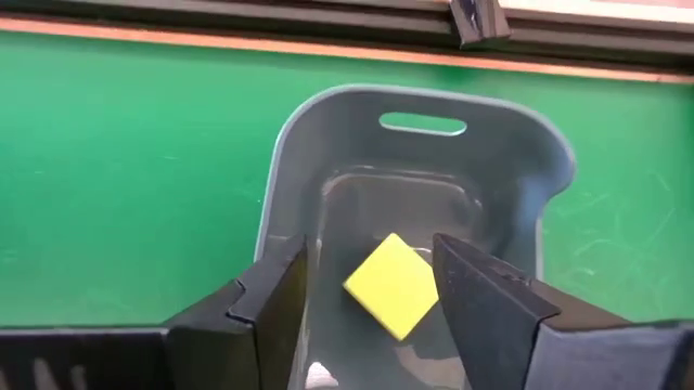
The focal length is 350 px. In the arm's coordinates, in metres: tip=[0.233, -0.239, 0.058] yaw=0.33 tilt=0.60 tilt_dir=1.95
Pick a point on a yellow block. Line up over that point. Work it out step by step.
Yellow block: at (393, 284)
Where the gripper would land: (373, 258)
Gap right in the image ≈ 0.008 m
Gap up in the image ≈ -0.010 m
Image right, in the arm's axes = (cos(yaw), sin(yaw)) = (cos(0.33), sin(0.33)) = (0.946, 0.324)
Image up, in the arm's axes = (-sin(yaw), cos(yaw)) = (-0.324, 0.946)
Move = gap right × image right + gap up × image up = 0.008 × (0.946, 0.324) + (-0.010) × (-0.324, 0.946) = (0.011, -0.007) m
Target = tip + move = (0.233, -0.239) + (0.011, -0.007) = (0.244, -0.246) m
Length of the move = √(0.011² + (-0.007)²) = 0.013 m
Already lined up (within 0.02 m)? 0.013 < 0.02, so yes
